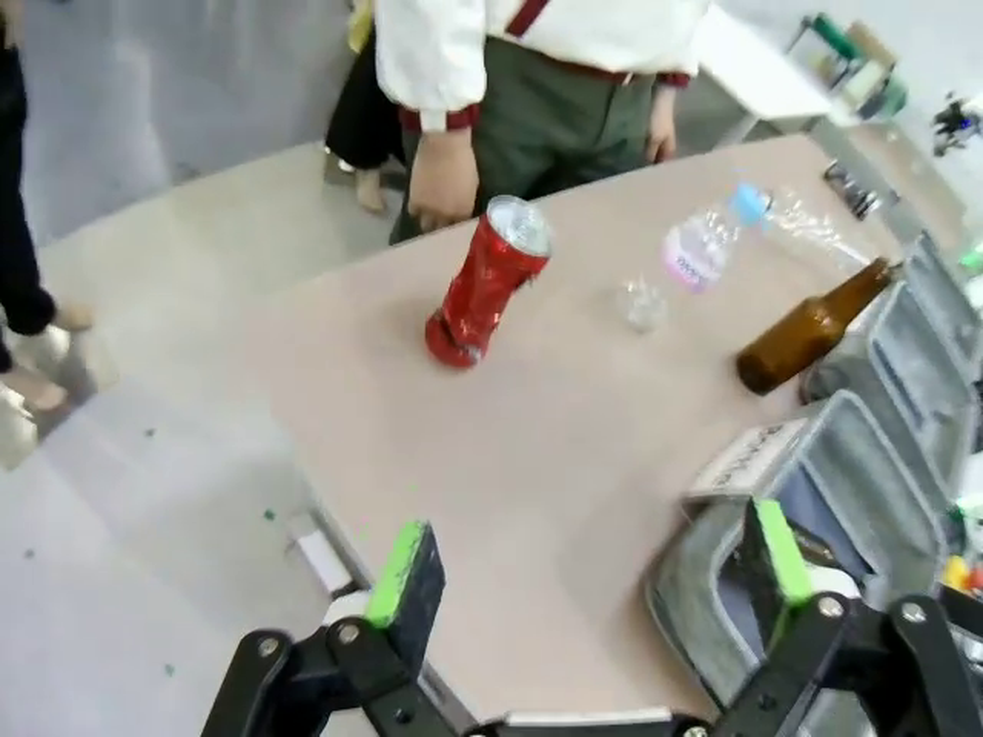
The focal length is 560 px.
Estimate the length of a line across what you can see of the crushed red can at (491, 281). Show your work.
True size ≈ 13.1 cm
Endpoints: (449, 364), (532, 204)
Size in pixels = √((532 − 449)² + (364 − 204)²) = 180 px
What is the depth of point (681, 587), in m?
0.344
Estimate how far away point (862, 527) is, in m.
0.477
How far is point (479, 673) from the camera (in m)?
0.321
